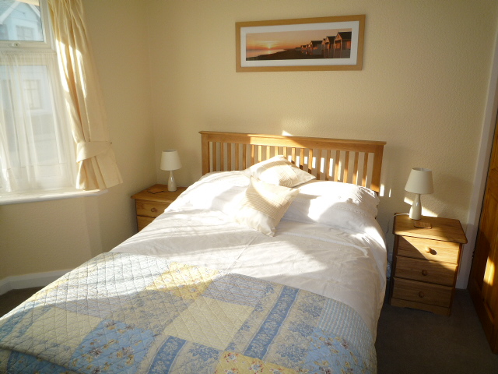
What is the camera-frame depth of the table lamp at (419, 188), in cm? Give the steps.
Edge pixels: (417, 167), (417, 220)
Physical span parallel to the image plane ≈ 38.2 cm
Apparent span = 220 − 167 = 53 px
Focal length ≈ 370 px
Depth = focal length × physical span ÷ apparent span = 370 × 38.2 ÷ 53 = 266.7 cm
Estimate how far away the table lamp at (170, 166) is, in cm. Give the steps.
Edge pixels: (170, 149), (170, 191)
Physical span parallel to the image plane ≈ 39.0 cm
Apparent span = 191 − 149 = 42 px
Depth = focal length × physical span ÷ apparent span = 370 × 39.0 ÷ 42 = 343.6 cm
